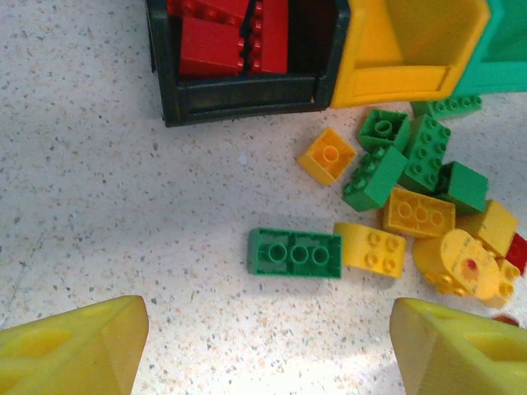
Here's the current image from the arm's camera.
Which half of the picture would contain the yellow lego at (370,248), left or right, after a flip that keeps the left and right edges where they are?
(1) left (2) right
(2) right
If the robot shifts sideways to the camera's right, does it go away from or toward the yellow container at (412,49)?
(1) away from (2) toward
(2) toward
